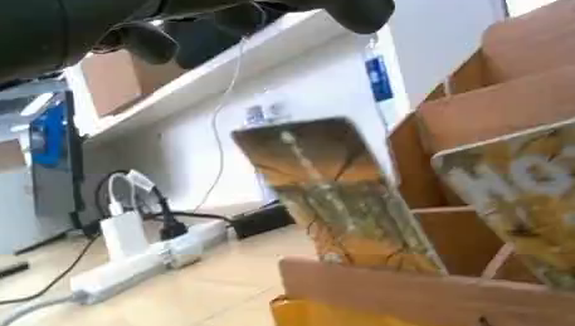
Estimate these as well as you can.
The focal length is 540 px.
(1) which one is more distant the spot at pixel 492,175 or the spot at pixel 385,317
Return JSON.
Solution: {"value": "spot at pixel 385,317"}
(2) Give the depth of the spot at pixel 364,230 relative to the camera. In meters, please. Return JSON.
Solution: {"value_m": 0.166}
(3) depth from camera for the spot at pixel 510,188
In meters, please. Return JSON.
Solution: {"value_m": 0.107}
